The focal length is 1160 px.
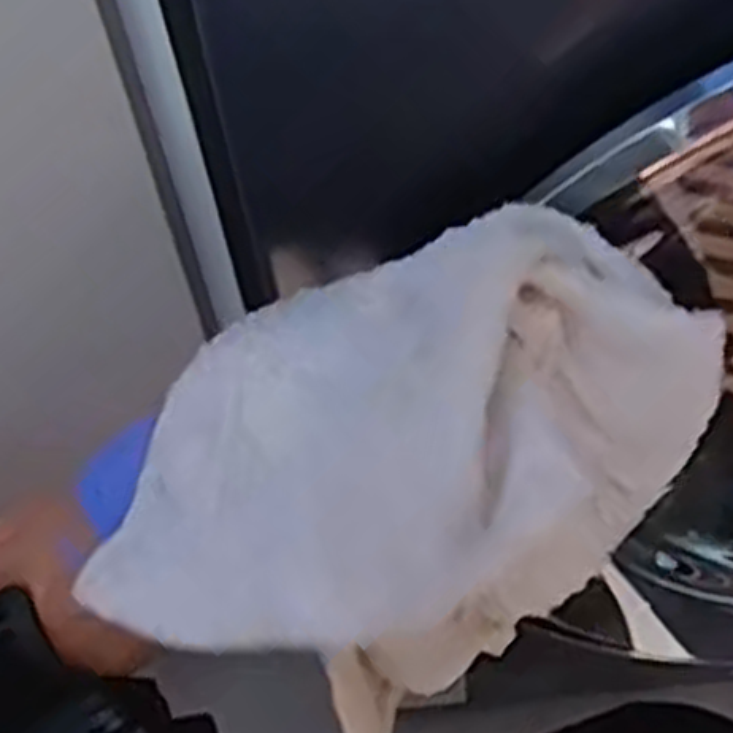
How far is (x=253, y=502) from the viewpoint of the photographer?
27.3 cm

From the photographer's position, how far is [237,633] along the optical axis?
0.837 ft

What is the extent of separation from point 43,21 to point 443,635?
0.577 metres

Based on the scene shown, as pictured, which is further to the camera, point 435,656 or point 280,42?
point 280,42

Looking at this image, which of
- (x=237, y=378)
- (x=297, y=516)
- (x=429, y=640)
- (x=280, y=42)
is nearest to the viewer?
(x=297, y=516)

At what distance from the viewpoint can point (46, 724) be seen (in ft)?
1.103

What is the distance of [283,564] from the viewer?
0.259 meters

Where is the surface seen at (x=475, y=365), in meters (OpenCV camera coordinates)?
(0.026, 0.000, 0.276)

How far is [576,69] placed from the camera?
398 millimetres

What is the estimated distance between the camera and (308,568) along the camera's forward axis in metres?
0.257

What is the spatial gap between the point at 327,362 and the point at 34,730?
139 mm

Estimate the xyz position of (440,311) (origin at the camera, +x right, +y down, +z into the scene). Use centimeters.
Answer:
(1.9, -1.4, 29.4)

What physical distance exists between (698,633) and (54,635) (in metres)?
0.526

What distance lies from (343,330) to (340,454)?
4.6 centimetres

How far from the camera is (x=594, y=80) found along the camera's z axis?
1.325 ft

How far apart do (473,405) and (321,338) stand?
0.054 metres

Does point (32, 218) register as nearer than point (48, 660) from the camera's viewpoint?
No

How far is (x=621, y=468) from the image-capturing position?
1.092 feet

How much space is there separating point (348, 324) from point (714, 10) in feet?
0.583

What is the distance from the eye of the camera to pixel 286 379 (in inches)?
11.62

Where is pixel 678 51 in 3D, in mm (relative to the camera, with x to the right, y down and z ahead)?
(108, -109, 396)

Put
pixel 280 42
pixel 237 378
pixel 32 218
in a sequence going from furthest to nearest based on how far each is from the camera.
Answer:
pixel 32 218, pixel 280 42, pixel 237 378
